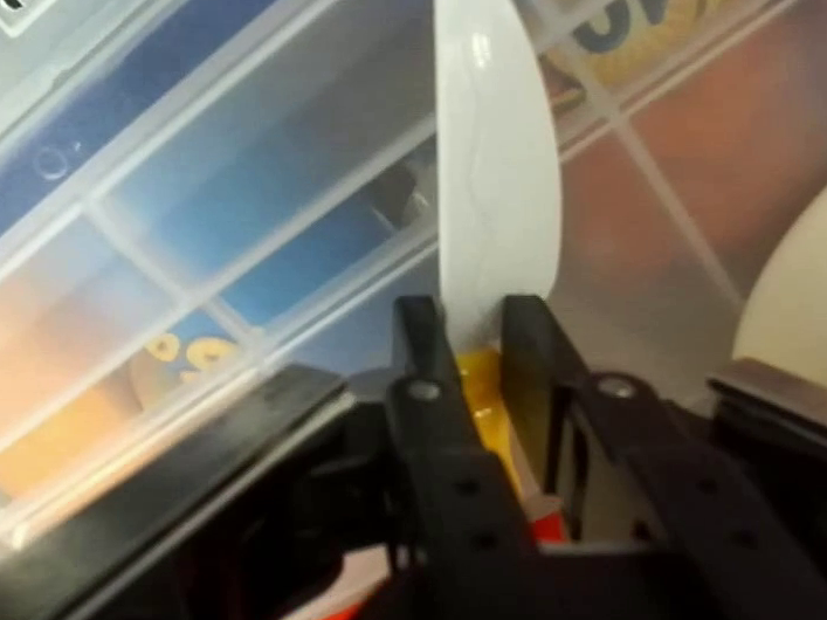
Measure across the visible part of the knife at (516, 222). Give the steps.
True span ≈ 2.3 cm
Edges: (438, 223), (561, 222)
Apparent span = √((561 − 438)² + (223 − 222)²) = 123 px
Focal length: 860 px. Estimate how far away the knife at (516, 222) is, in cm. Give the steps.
Depth = focal length × true span ÷ apparent span = 860 × 2.3 ÷ 123 = 16.1 cm
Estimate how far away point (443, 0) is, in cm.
14.1
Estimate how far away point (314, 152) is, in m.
0.16
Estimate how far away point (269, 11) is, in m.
0.15
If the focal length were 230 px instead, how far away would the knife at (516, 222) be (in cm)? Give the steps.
Depth = focal length × true span ÷ apparent span = 230 × 2.3 ÷ 123 = 4.3 cm
